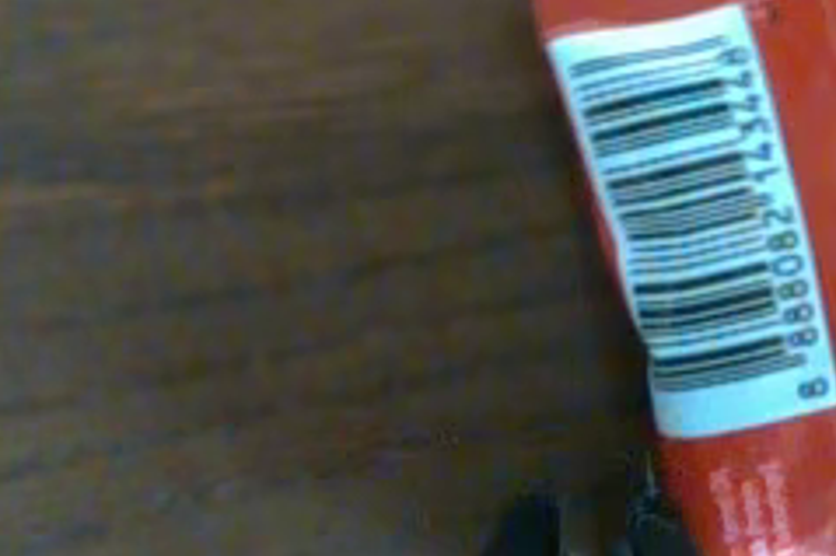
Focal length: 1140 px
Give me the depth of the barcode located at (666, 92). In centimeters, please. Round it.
Approx. 9 centimeters
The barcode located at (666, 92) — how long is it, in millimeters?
Approx. 32 millimeters
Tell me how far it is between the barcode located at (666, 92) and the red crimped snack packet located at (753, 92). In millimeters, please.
Approx. 7 millimeters
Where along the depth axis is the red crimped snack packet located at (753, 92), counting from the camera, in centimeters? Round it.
Approx. 9 centimeters
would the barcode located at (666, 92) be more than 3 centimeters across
No
